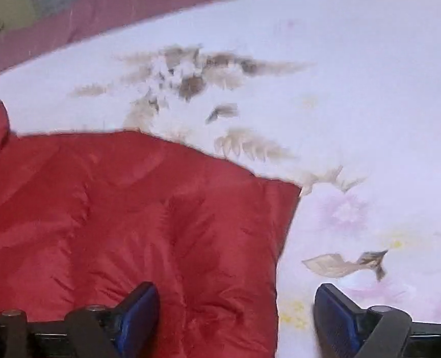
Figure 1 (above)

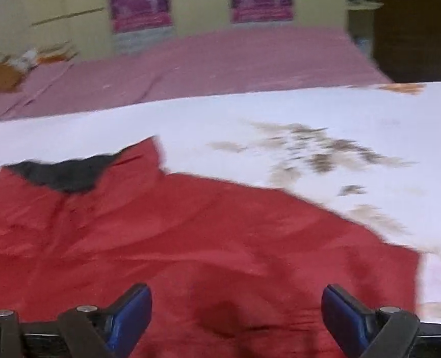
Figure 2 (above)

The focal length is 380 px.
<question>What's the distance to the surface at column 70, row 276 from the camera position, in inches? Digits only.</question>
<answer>9.9</answer>
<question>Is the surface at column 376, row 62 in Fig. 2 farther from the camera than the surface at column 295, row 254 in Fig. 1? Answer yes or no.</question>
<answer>yes</answer>
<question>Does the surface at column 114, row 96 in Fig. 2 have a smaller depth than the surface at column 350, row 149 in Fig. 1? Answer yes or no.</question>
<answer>no</answer>
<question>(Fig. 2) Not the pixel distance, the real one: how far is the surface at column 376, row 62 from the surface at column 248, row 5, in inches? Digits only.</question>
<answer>44.9</answer>
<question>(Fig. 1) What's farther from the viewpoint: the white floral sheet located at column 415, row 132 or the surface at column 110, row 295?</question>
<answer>white floral sheet located at column 415, row 132</answer>
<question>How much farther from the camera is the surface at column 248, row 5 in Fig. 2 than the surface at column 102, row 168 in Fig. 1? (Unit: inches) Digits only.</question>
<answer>74.5</answer>
